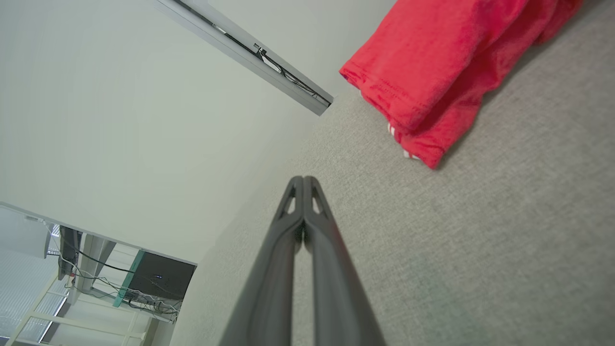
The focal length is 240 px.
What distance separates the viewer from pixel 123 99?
64.4cm

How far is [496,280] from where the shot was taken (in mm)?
108

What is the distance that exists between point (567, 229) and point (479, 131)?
0.070m

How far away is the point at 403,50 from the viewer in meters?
0.167

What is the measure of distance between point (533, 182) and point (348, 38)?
591mm

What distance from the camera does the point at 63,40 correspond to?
21.15 inches

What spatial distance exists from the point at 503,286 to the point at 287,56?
63.5 cm

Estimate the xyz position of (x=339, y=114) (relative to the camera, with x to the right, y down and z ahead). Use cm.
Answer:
(4.5, -7.8, 32.8)

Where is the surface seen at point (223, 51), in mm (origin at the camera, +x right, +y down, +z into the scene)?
(-212, -302, 591)

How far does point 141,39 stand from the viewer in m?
0.556

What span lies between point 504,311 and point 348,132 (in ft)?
0.688

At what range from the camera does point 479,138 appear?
0.143 m

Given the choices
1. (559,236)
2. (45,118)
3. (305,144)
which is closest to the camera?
(559,236)

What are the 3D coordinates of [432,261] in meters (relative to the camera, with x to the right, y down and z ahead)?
(0.073, 0.052, 0.134)

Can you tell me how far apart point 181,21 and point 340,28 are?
0.380 m

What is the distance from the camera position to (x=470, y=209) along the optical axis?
13.0 centimetres

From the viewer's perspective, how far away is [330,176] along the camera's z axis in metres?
0.261

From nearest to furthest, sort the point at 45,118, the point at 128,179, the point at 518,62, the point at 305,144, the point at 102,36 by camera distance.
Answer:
the point at 518,62 < the point at 305,144 < the point at 102,36 < the point at 45,118 < the point at 128,179

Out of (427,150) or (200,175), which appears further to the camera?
(200,175)

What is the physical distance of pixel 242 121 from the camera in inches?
28.17

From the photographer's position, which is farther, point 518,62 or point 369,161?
point 369,161

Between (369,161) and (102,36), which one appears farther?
(102,36)

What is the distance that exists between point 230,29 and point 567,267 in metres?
0.673
